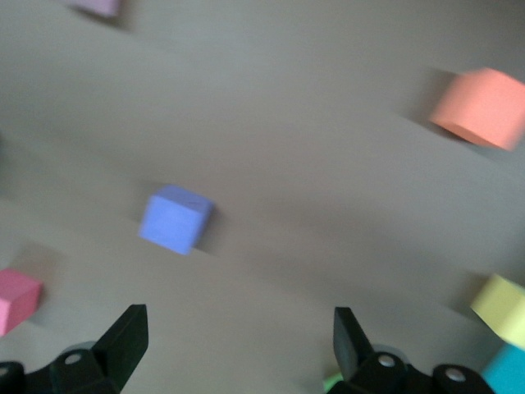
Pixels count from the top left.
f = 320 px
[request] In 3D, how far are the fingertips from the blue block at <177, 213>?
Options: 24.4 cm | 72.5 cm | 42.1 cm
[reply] 24.4 cm
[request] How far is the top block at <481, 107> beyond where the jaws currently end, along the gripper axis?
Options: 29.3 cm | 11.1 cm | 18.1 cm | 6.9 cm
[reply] 18.1 cm
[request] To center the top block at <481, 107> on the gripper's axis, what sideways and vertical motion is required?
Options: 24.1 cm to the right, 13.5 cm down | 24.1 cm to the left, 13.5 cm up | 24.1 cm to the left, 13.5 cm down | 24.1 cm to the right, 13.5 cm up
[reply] 24.1 cm to the right, 13.5 cm up
